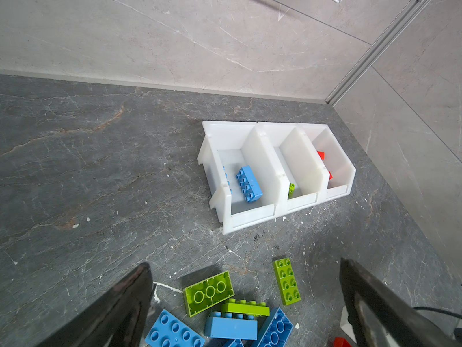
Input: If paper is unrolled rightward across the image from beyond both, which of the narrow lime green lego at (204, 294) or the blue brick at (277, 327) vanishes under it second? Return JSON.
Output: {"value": "the blue brick"}
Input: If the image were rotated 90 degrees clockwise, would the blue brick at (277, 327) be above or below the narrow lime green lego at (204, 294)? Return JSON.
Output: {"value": "below"}
